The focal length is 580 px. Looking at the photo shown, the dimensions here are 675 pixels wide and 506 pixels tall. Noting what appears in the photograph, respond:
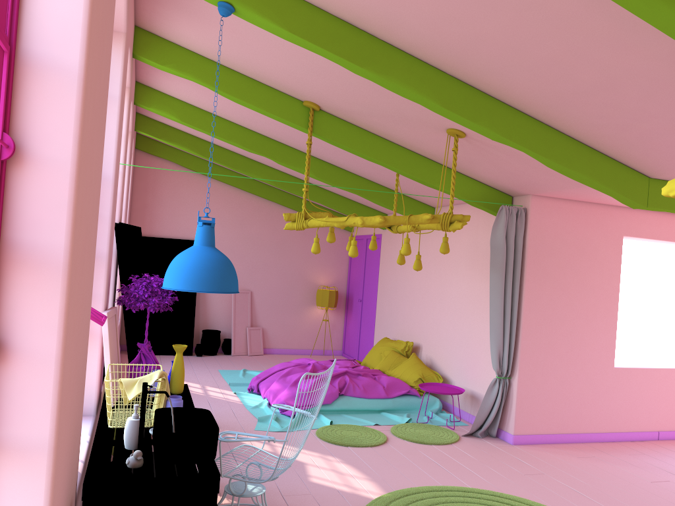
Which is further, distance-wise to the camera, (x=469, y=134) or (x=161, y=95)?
(x=161, y=95)

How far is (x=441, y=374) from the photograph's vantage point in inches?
334

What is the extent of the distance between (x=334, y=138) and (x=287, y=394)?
10.9 ft

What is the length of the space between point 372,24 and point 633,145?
2.34 meters

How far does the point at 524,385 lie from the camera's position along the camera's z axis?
6.86 m

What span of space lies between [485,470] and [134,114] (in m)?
6.79

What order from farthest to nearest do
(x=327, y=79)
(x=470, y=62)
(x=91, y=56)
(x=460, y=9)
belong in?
(x=327, y=79) > (x=470, y=62) > (x=460, y=9) > (x=91, y=56)

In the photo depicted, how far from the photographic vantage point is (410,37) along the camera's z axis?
4.21m

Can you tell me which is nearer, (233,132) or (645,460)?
(645,460)

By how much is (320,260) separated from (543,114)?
26.1ft

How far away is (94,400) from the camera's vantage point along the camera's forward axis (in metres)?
4.26

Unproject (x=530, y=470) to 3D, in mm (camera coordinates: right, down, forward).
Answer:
(1961, 2147, 5944)

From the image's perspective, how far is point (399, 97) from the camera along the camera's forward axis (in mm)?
5336

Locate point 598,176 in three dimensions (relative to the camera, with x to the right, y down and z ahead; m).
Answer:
(2.26, -0.72, 5.05)

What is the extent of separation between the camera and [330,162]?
8422mm

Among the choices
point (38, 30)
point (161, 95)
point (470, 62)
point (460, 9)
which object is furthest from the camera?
point (161, 95)

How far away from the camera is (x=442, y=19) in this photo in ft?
12.6

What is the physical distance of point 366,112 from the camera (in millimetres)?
5970

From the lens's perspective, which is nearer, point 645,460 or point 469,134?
point 469,134

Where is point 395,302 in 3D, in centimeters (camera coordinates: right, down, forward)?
(101, 75, 1015)

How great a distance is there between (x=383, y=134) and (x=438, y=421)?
3.77 meters

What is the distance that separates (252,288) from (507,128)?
313 inches

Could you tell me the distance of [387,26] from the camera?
4163mm
